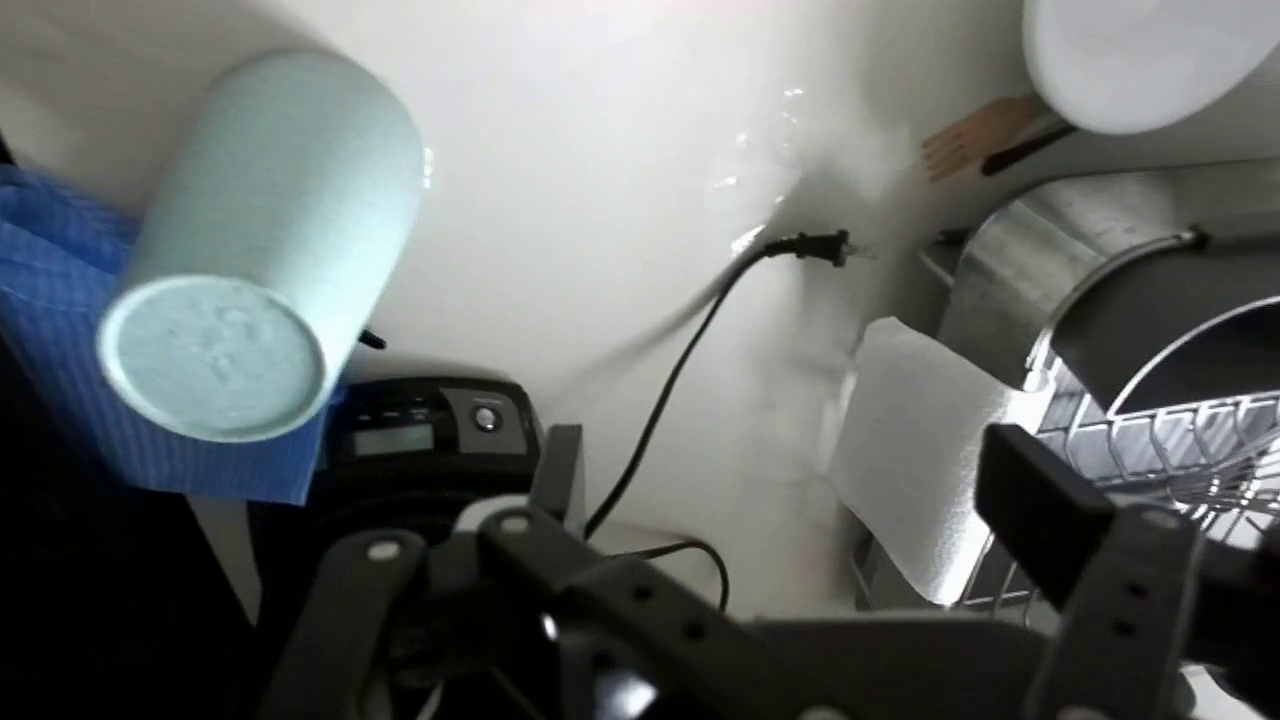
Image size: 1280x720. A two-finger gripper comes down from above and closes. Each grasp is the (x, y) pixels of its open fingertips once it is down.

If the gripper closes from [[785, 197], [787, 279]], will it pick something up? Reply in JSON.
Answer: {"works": true}

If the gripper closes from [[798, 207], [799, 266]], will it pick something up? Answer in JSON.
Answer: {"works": true}

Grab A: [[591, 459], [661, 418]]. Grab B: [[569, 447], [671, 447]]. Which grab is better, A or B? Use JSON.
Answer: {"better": "B", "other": "finger_hits_object"}

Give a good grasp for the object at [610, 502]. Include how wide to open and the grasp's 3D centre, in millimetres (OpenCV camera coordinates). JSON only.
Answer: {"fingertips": [[584, 443], [666, 434]], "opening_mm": 49, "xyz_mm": [-10, 44, 431]}

